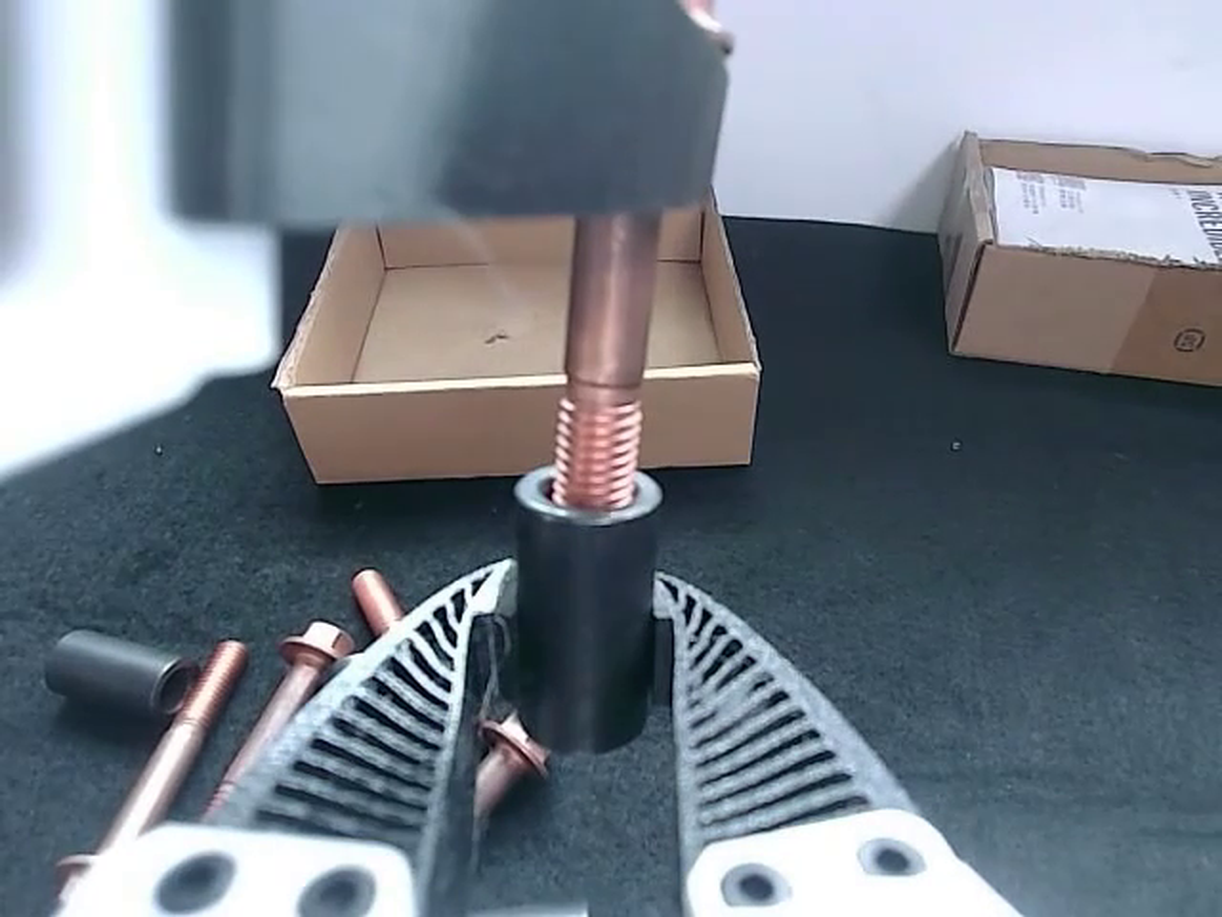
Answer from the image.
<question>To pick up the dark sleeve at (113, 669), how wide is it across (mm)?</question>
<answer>I'd say 20 mm.</answer>
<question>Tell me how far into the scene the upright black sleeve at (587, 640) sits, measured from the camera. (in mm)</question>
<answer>About 117 mm.</answer>
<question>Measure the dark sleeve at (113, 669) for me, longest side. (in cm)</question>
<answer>close to 3.8 cm</answer>
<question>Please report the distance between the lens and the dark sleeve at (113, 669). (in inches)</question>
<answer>I'd say 9.2 in.</answer>
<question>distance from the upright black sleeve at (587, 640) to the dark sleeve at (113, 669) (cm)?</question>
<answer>Estimated: 17.8 cm.</answer>
